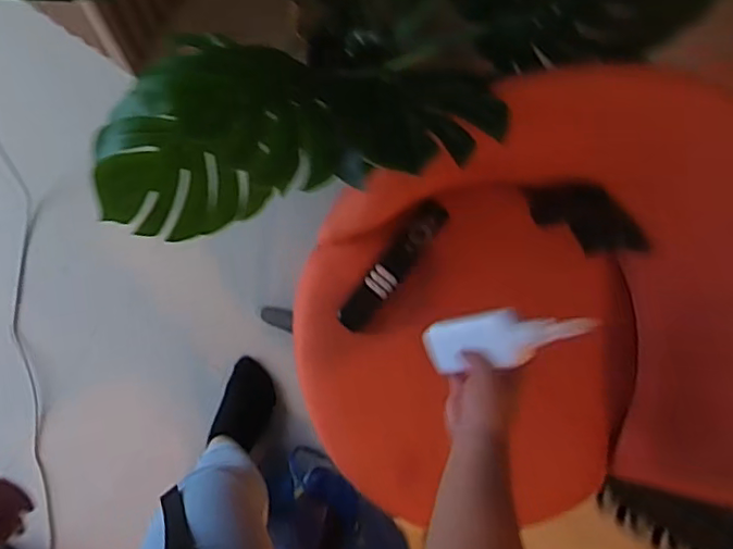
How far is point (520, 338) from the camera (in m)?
0.664
